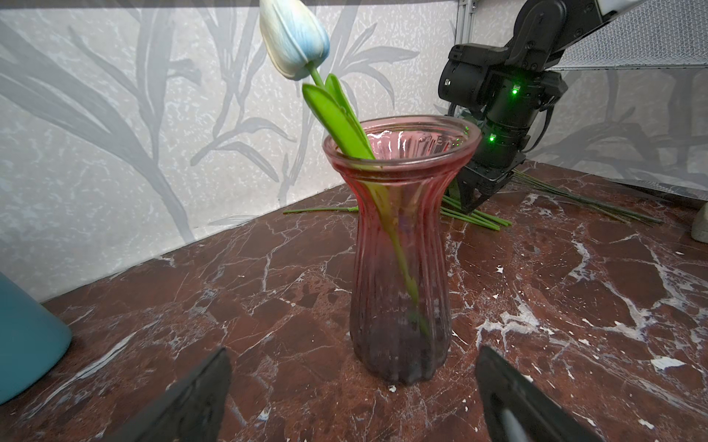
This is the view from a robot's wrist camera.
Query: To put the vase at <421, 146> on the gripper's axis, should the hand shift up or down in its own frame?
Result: In the gripper frame, the vertical direction toward the vase at <421, 146> is up.
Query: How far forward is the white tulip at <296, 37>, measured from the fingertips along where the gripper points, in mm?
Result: 99 millimeters in the pointing direction.
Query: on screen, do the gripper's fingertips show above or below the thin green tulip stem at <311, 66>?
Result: In the image, the gripper's fingertips are below the thin green tulip stem at <311, 66>.
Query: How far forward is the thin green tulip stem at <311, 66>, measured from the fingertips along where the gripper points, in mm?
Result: 108 millimeters in the pointing direction.
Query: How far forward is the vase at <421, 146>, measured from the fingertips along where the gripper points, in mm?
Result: 138 millimeters in the pointing direction.
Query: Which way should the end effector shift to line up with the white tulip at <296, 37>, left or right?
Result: Should be left.
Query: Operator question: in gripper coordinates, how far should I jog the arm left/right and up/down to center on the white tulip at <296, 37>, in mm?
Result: In gripper coordinates, pointing the fingers straight at the white tulip at <296, 37> calls for a shift of 30 millimeters left and 110 millimeters up.
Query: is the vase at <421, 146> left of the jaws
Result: No
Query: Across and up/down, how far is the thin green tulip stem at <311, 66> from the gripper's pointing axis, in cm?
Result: Move the gripper 2.5 centimeters left and 9.8 centimeters up.
